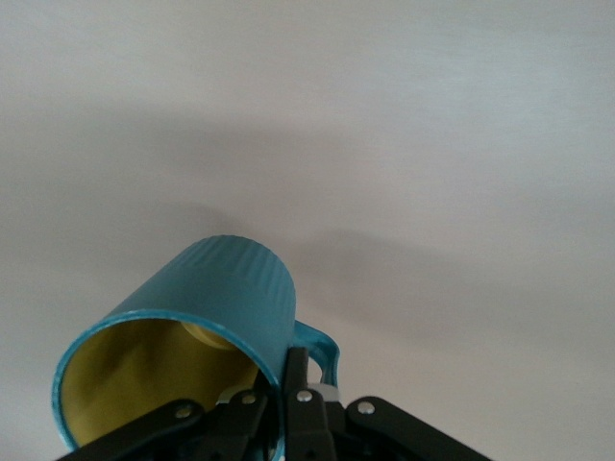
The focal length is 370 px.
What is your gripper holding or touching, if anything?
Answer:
The gripper's black fingers appear to be gripping the rim of a blue mug with a yellow inside.
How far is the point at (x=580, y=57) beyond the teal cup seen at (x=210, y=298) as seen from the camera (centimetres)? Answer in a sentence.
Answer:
The depth offset of the point at (x=580, y=57) relative to the teal cup seen at (x=210, y=298) is 11.6 centimeters.
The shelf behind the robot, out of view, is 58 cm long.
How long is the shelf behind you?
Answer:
58 cm long
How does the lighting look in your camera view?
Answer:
The lighting is soft and rather dim, with faint, blurry shadows on the pale surface.
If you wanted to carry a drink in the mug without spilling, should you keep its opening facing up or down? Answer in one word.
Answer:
Up
